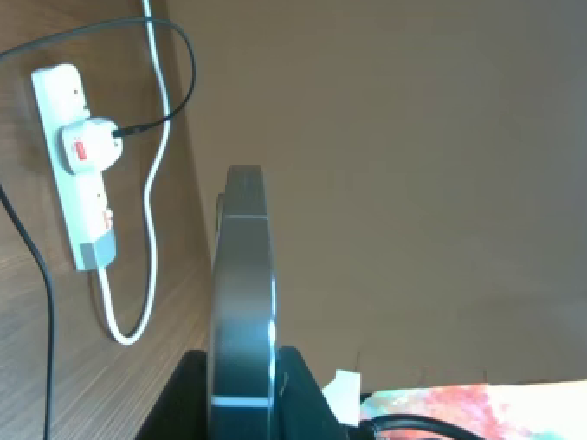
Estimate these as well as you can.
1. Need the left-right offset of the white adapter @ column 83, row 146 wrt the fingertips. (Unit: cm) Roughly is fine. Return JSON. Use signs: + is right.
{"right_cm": -14}
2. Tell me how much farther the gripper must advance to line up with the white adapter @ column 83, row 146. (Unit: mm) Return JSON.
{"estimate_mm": 401}
